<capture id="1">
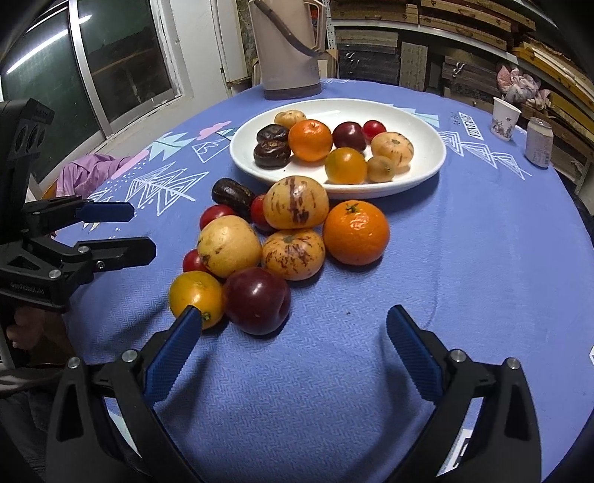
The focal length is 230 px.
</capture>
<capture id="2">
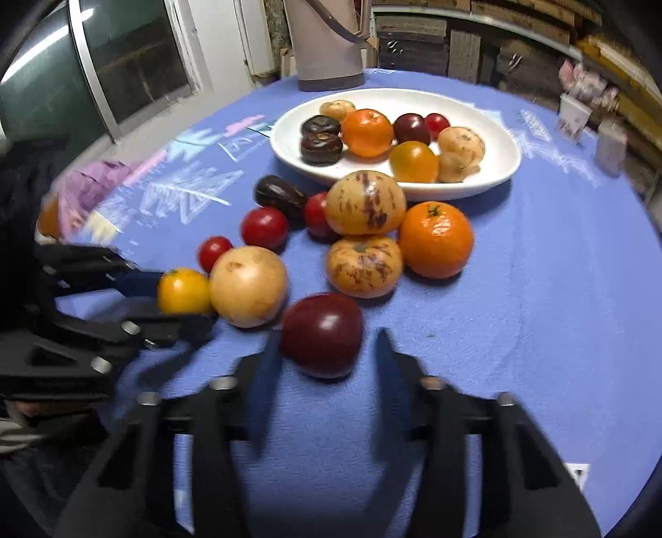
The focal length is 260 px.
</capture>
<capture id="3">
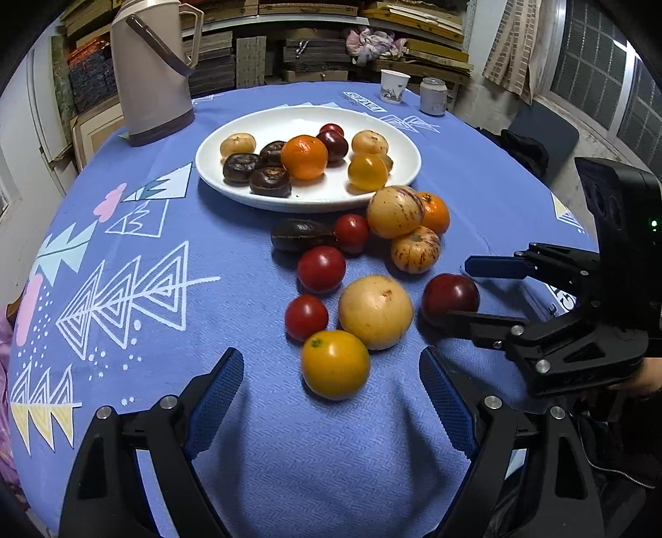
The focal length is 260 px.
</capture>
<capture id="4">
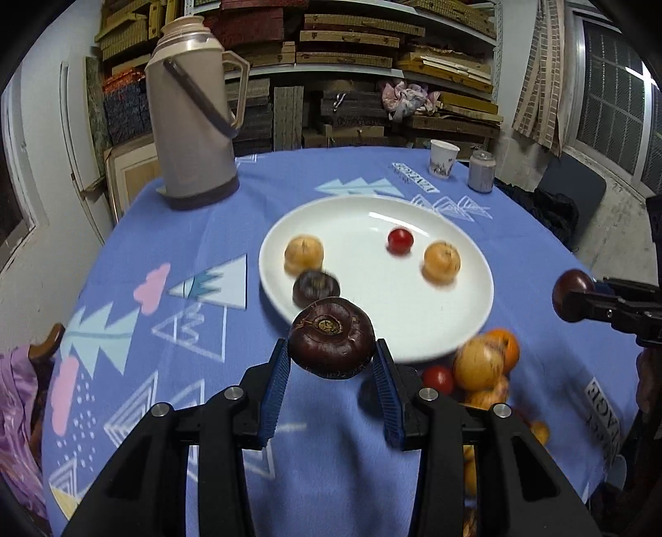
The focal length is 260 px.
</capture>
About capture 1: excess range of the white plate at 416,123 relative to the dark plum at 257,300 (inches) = 5
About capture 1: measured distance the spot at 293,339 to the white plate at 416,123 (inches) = 12
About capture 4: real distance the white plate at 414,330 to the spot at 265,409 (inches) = 7
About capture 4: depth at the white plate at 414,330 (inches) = 9
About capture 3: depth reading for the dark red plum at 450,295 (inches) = 6
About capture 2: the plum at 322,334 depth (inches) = 4
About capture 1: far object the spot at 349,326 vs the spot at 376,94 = spot at 376,94
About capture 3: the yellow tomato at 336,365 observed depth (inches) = 5
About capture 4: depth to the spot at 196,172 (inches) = 15
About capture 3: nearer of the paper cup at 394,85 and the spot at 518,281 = spot at 518,281
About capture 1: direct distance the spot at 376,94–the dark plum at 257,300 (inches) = 22
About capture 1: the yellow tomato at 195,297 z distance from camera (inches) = 5
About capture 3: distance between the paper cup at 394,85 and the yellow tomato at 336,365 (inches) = 25
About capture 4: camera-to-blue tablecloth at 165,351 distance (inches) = 8
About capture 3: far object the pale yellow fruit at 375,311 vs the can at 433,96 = can
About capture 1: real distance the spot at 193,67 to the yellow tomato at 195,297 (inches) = 63
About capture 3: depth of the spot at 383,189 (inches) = 7
